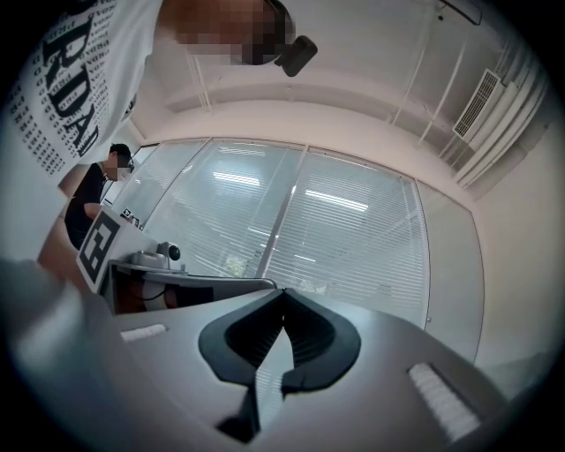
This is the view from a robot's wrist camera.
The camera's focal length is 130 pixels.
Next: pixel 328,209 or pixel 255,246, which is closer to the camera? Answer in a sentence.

In this photo, of pixel 328,209 and pixel 255,246, the one closer to the camera is pixel 255,246.

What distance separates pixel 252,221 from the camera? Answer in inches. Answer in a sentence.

The distance from the camera to pixel 252,221 comes out to 31.4 inches.

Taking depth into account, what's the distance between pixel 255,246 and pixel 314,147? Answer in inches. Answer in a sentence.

The distance from pixel 255,246 to pixel 314,147 is 39.8 inches.

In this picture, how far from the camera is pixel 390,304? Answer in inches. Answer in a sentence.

The camera sees pixel 390,304 at a depth of 22.1 inches.

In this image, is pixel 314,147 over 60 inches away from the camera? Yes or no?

No.

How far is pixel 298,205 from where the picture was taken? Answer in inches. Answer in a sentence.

In this image, the depth of pixel 298,205 is roughly 33.4 inches.

